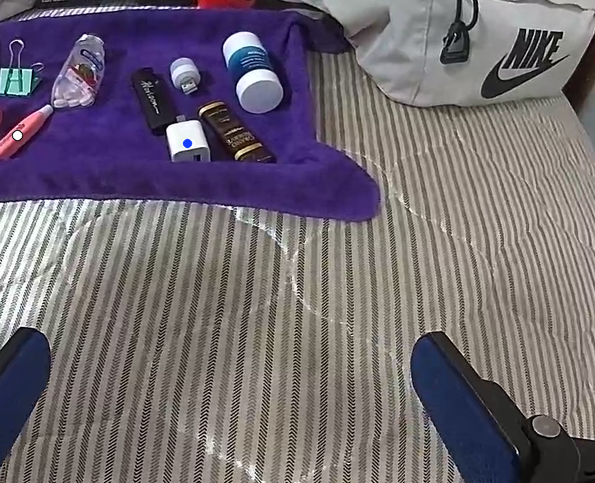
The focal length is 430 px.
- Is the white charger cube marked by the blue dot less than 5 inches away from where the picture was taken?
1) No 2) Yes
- 1
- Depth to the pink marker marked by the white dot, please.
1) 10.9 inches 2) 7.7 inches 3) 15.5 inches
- 1
